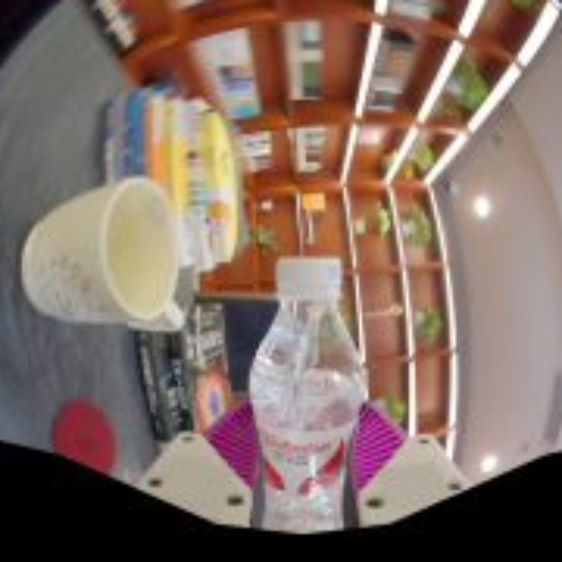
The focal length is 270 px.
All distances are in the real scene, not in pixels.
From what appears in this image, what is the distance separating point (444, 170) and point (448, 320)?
1.441 metres

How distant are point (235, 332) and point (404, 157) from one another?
74.17 inches

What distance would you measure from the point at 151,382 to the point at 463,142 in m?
2.321

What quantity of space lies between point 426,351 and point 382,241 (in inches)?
42.77

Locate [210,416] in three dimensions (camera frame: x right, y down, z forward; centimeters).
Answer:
(-10.7, 19.9, 35.9)

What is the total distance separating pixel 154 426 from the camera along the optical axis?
27.6 cm

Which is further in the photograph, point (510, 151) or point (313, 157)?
point (313, 157)

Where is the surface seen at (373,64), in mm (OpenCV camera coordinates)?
(434, -1109, 985)

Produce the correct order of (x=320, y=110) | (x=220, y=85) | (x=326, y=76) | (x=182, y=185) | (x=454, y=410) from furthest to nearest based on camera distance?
(x=454, y=410), (x=320, y=110), (x=326, y=76), (x=220, y=85), (x=182, y=185)

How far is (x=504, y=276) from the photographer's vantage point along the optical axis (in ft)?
5.006

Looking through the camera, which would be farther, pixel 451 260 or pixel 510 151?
pixel 451 260

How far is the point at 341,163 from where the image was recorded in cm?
231.9

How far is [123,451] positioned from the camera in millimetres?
206

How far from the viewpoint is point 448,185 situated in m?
2.176

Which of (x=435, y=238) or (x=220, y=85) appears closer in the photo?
(x=220, y=85)

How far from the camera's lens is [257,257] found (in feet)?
7.826

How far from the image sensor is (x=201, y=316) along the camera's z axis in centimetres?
38.6

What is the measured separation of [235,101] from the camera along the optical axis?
135.0 cm

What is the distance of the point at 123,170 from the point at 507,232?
85.71 inches

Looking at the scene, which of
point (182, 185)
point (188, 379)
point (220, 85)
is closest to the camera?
point (182, 185)

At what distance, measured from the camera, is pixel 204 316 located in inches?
15.62

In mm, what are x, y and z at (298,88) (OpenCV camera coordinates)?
(75, -1140, 1323)

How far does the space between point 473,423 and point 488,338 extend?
84.3 cm
